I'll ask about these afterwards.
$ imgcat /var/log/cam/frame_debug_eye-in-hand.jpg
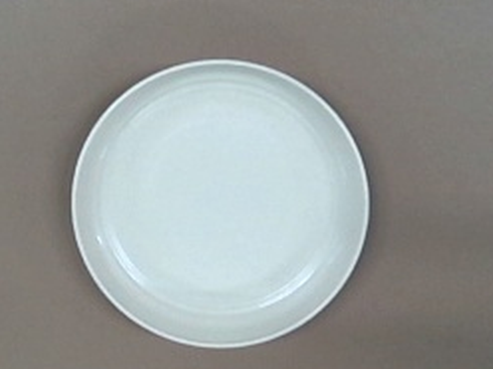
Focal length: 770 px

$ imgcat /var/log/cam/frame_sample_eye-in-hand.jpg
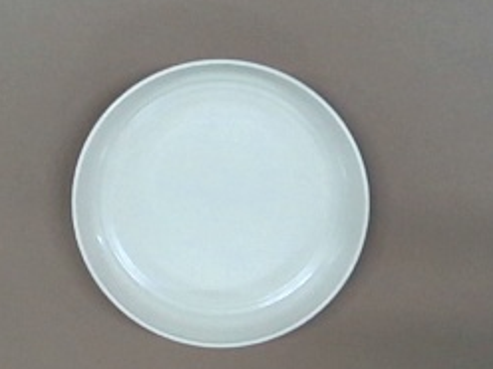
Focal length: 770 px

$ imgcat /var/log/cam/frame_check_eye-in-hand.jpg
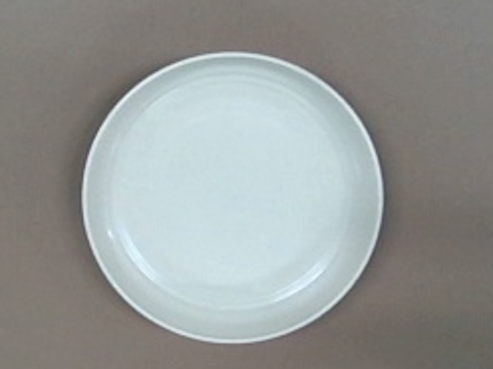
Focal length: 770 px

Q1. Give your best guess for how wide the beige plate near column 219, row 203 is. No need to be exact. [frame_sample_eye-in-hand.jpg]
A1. 20 centimetres.

